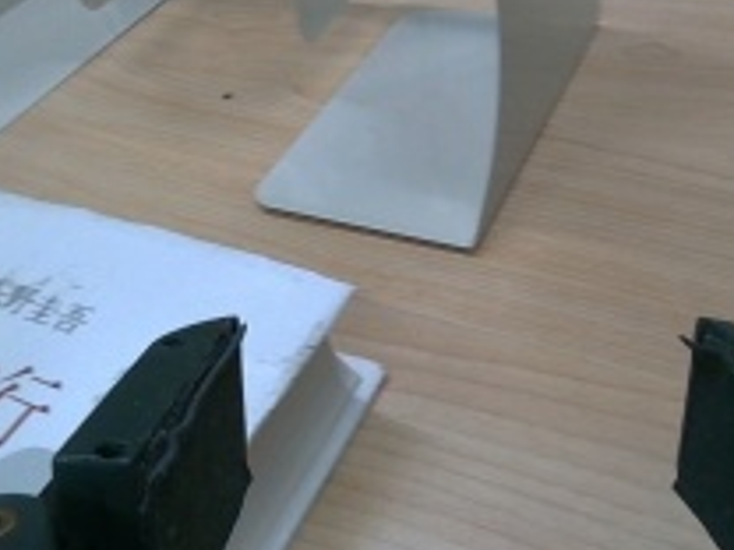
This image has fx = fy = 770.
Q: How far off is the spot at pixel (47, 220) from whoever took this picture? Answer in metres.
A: 0.215 metres
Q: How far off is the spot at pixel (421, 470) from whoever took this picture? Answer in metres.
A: 0.186 metres
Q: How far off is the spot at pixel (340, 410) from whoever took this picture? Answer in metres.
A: 0.201 metres
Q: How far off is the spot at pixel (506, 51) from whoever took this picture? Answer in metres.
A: 0.221 metres
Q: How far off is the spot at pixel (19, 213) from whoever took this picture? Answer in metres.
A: 0.220 metres
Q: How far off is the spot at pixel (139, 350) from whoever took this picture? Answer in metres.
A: 0.173 metres
